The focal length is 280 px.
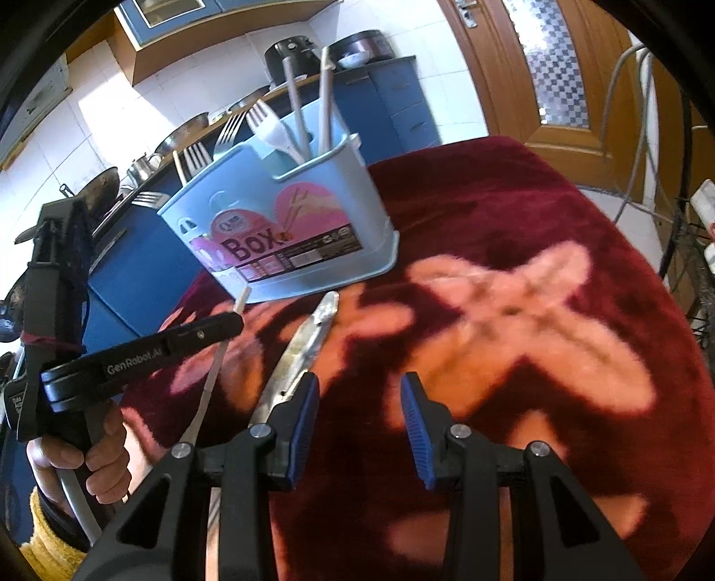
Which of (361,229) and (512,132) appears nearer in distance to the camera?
(361,229)

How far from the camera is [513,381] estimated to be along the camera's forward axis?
112 millimetres

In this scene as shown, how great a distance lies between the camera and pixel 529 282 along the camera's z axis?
148mm

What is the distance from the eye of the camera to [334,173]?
0.163m

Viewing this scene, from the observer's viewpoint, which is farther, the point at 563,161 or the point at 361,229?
the point at 563,161

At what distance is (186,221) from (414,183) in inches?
10.29

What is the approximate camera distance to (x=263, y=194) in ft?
0.568

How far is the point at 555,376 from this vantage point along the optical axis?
10.2 cm

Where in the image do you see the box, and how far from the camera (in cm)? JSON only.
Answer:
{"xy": [286, 233], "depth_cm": 19.9}

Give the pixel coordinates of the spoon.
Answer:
(210, 380)

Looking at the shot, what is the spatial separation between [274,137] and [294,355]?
0.592 feet

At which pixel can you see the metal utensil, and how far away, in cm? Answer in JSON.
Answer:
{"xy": [309, 340], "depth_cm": 18.1}

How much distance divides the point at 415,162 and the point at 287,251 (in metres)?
0.269

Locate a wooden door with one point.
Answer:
(559, 67)

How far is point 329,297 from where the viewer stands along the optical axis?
0.655 feet

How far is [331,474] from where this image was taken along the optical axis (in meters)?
0.118

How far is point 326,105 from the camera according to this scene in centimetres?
15.0

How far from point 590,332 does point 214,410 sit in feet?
0.832

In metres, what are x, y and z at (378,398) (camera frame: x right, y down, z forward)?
(0.010, 0.046, 0.138)

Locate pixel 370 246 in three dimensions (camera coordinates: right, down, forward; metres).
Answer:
(0.010, -0.048, 0.206)

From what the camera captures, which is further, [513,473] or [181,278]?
[181,278]
